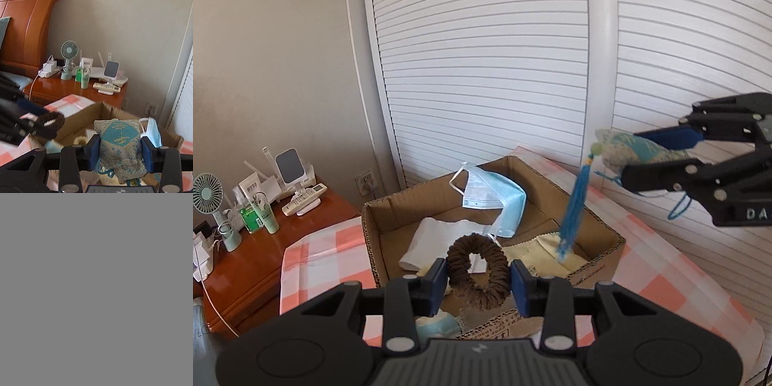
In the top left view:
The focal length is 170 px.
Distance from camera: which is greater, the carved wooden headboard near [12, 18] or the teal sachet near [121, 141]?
The carved wooden headboard.
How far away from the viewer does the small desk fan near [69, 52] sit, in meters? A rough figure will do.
About 0.90 m.
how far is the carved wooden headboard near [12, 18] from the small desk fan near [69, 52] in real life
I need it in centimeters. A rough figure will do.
About 47 cm.
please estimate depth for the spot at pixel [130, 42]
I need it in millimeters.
About 981 mm.
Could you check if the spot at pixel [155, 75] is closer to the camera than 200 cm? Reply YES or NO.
YES.
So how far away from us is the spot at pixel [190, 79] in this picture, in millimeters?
About 834 mm.
